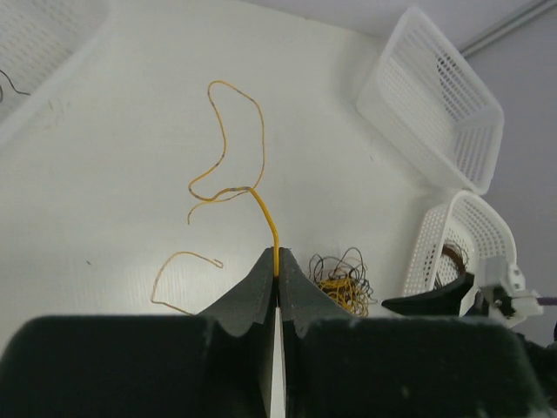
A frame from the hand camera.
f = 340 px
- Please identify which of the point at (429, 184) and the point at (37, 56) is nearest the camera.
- the point at (37, 56)
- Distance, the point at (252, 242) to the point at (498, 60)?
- 777 mm
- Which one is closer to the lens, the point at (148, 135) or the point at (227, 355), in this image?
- the point at (227, 355)
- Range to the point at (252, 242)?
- 539 mm
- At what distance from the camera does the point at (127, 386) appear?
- 30 mm
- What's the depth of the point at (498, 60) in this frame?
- 809 mm
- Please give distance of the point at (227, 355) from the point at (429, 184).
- 818 mm
